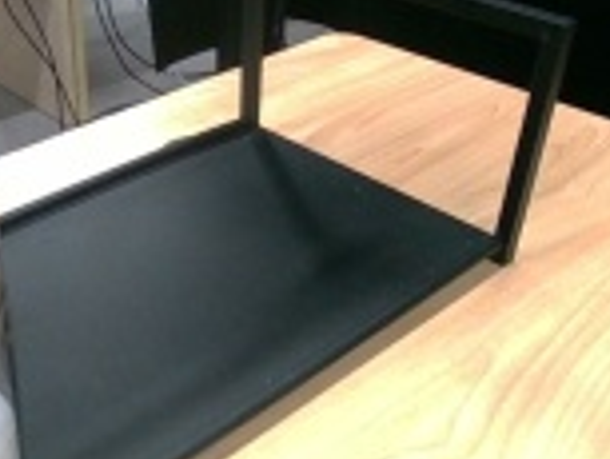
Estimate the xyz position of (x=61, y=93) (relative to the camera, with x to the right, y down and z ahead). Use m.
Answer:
(-0.568, -0.318, 1.972)

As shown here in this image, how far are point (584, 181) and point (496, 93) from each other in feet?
0.506

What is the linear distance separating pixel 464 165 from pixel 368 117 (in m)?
0.096

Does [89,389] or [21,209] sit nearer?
[89,389]

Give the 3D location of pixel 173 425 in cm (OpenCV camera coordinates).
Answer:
(-5.7, 8.4, 36.9)

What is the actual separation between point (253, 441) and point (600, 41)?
0.668m

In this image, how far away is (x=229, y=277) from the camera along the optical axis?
474 mm

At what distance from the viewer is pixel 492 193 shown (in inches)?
23.87

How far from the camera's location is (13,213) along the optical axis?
48.5cm

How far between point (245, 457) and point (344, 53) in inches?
20.07

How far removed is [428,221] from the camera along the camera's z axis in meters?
0.543

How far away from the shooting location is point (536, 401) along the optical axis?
43.6 centimetres

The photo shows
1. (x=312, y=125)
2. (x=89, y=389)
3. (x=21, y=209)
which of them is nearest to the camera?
(x=89, y=389)

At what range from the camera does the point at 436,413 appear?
42.2cm

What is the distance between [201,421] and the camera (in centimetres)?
37.2

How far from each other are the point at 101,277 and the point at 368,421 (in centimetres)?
16.0

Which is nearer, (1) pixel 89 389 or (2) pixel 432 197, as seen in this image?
(1) pixel 89 389

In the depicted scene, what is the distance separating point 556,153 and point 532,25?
24.8 centimetres

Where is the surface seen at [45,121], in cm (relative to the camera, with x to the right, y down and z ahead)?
(-63.3, -26.4, 205.6)

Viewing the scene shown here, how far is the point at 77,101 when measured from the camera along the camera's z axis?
195.3cm

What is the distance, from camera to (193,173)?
0.566 m

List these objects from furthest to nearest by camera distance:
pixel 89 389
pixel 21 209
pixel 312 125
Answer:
pixel 312 125 → pixel 21 209 → pixel 89 389

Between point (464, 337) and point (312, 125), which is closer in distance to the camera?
point (464, 337)
